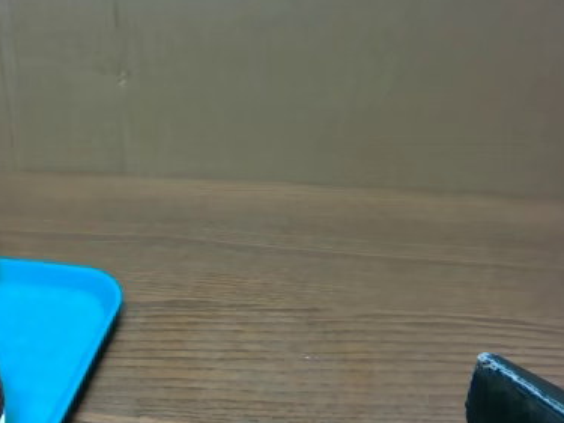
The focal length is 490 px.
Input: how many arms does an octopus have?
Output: An octopus has eight arms.
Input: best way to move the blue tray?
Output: Grip it by the rim and keep it level so nothing in it slides out.
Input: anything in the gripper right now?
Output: Nothing that I can see
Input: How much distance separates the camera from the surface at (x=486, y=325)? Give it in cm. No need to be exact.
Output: 40
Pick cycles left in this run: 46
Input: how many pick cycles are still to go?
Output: 46 pick cycles
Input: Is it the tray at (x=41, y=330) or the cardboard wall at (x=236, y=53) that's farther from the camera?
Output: cardboard wall
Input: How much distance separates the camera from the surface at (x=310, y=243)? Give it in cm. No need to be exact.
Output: 50
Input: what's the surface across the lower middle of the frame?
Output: A brown wood-grain tabletop
